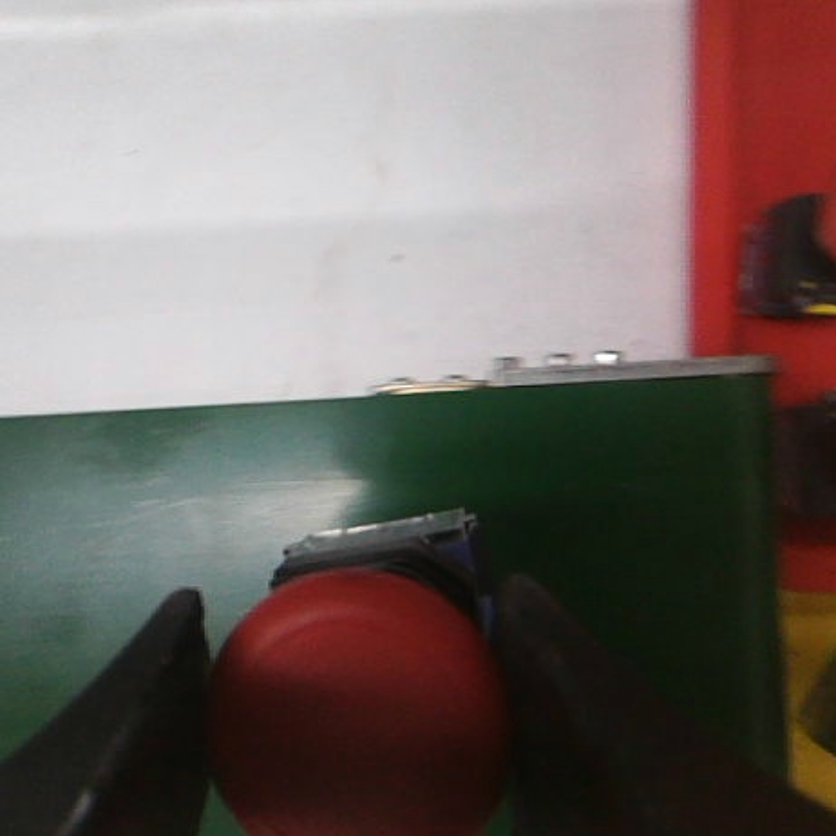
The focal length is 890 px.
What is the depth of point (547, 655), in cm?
9.1
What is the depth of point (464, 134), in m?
0.328
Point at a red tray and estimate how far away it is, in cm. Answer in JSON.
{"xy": [800, 105], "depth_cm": 31.5}
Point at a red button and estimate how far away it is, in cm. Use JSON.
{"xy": [359, 713], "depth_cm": 9.7}
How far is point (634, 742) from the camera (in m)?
0.075
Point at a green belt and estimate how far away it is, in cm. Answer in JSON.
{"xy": [42, 540], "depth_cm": 25.5}
